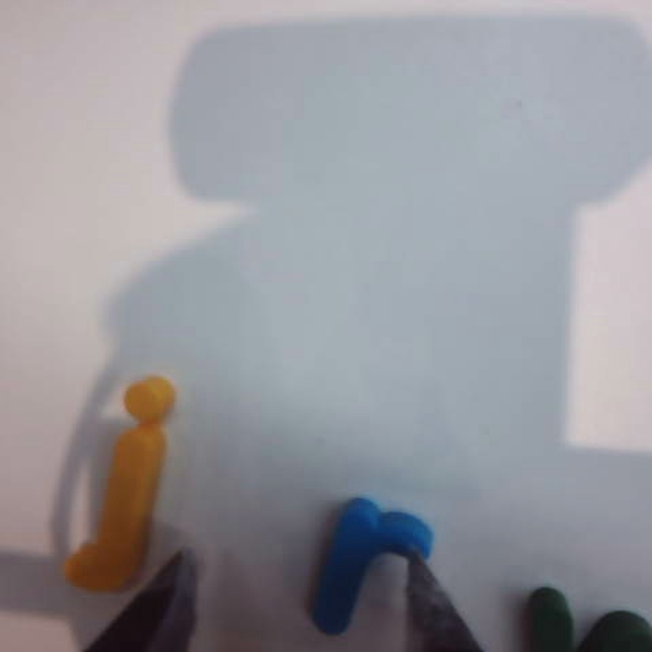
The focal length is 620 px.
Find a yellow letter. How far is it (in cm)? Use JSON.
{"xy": [131, 489], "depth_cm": 11.0}
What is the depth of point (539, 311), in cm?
10.2
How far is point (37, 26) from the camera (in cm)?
11.1
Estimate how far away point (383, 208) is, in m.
0.10
